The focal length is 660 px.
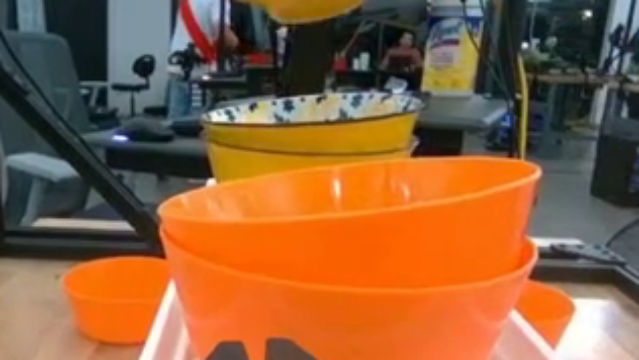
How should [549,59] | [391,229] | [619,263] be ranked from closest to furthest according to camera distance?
1. [391,229]
2. [619,263]
3. [549,59]

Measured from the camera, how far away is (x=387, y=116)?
0.330m

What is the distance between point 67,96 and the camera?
2.022 m

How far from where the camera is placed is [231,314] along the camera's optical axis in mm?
171

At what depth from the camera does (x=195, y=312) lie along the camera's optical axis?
181 millimetres

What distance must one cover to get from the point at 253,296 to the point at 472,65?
1.394 meters

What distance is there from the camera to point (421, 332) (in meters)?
0.166

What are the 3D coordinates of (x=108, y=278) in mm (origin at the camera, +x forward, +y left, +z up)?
(606, 204, -94)

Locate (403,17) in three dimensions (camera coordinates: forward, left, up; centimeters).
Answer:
(132.0, -14.8, 30.1)

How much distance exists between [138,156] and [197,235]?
3.600 feet

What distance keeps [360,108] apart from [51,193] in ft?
4.714

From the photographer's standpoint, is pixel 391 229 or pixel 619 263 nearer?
pixel 391 229

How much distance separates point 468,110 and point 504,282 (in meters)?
1.072

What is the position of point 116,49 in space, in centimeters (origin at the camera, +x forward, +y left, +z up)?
(582.1, 182.9, 117.7)

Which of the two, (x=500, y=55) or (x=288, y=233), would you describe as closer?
(x=288, y=233)

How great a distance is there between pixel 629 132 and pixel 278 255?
5223 millimetres

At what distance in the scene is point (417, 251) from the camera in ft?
0.544

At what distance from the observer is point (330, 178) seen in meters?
0.266

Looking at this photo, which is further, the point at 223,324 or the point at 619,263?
the point at 619,263

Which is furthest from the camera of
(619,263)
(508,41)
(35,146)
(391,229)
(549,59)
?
(549,59)

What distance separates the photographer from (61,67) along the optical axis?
208.1cm

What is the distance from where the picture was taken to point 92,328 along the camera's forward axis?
0.533 meters

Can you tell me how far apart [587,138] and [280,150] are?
20.114ft
